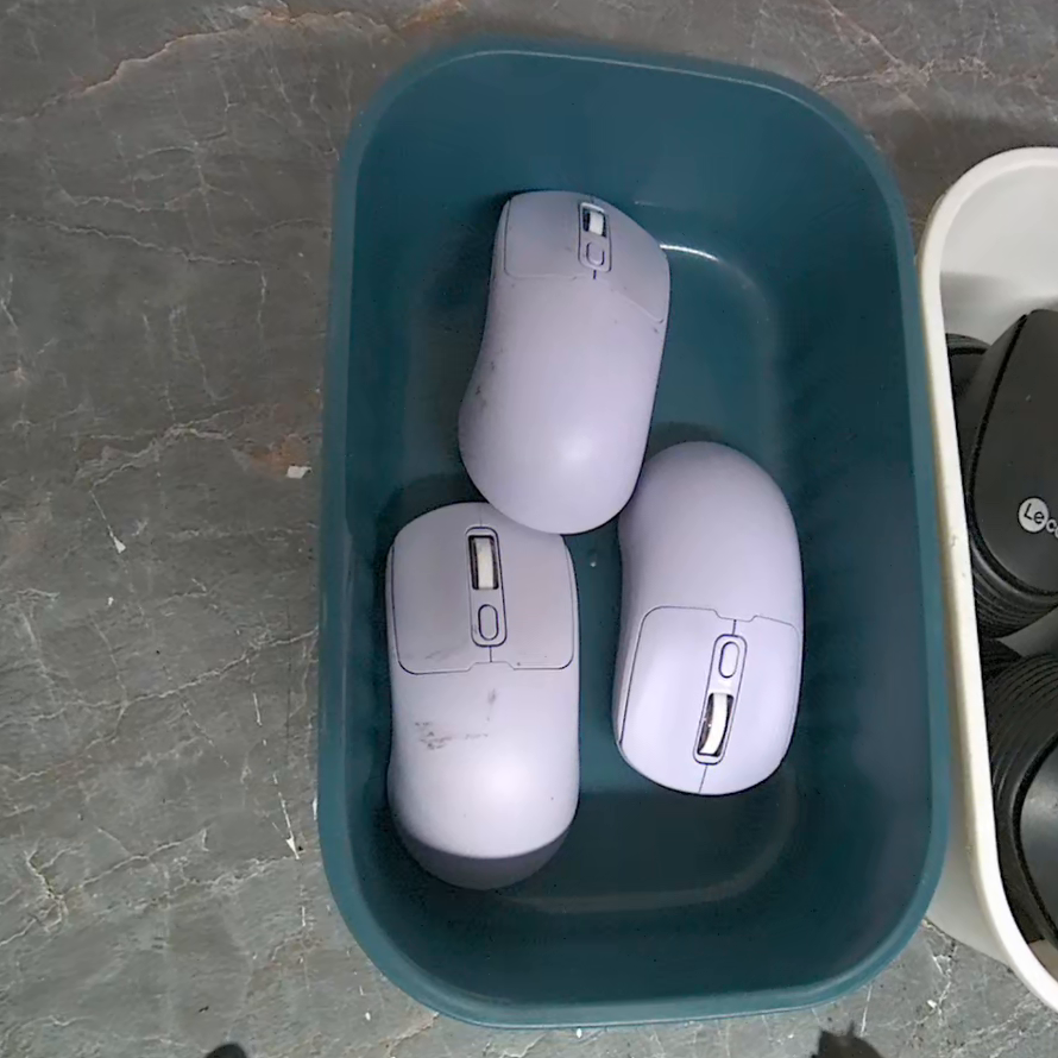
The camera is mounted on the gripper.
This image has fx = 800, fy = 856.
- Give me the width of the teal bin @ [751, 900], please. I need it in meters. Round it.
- Something like 0.17 meters.
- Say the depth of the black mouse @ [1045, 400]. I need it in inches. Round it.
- Estimated at 10 inches.
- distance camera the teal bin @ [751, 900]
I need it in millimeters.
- I'd say 256 millimeters.
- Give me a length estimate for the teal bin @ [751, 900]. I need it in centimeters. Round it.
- 24 centimeters or so.
